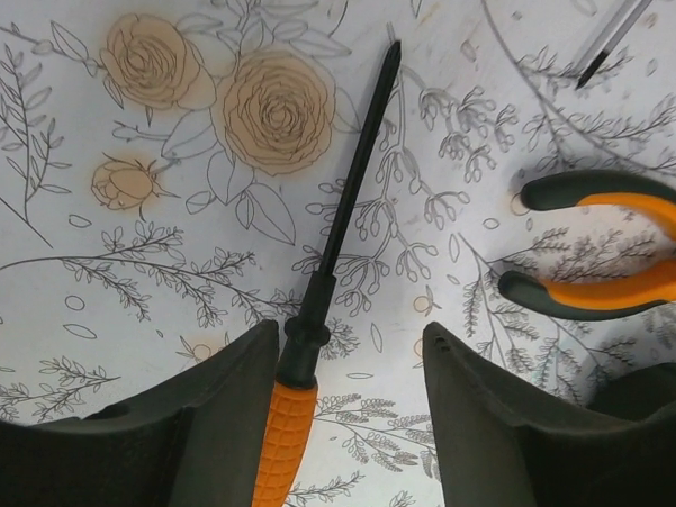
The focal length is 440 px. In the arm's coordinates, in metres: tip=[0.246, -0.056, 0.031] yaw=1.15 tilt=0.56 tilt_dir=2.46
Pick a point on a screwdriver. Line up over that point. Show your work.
Screwdriver: pixel (293, 405)
Where the gripper would land: (339, 303)
Gap right in the image ~ -0.020 m
Gap up in the image ~ -0.031 m
Image right, in the arm's axes = (cos(yaw), sin(yaw)) = (cos(1.15), sin(1.15)) = (0.408, 0.913)
Image up, in the arm's axes = (-sin(yaw), cos(yaw)) = (-0.913, 0.408)
Move = gap right * image right + gap up * image up = -0.020 * (0.408, 0.913) + (-0.031) * (-0.913, 0.408) = (0.020, -0.031) m
New position = tip + move = (0.246, -0.056) + (0.020, -0.031) = (0.266, -0.087) m
Distance to move = sqrt(0.020**2 + (-0.031)**2) = 0.037 m
Lined up before the move (within 0.02 m)? 0.037 >= 0.02, so no
